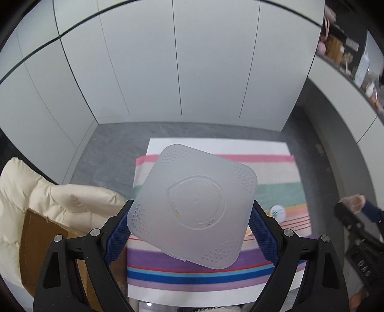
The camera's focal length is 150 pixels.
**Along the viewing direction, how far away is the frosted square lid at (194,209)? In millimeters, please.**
91 mm

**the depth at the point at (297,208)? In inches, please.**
14.6 in

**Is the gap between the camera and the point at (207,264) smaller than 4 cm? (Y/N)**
N

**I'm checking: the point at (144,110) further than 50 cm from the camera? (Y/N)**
Y

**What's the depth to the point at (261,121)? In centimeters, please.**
110.6 cm

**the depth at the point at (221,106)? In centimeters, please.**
104.2 cm

